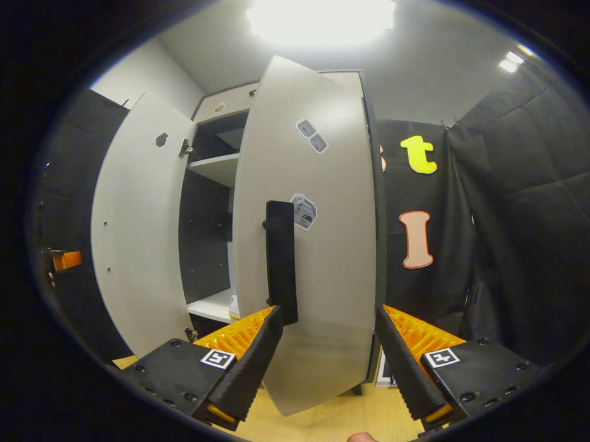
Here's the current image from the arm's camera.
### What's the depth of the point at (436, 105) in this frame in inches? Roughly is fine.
34

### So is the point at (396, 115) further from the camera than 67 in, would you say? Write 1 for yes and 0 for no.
0

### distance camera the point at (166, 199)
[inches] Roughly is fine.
17

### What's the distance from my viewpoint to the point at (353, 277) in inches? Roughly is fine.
13

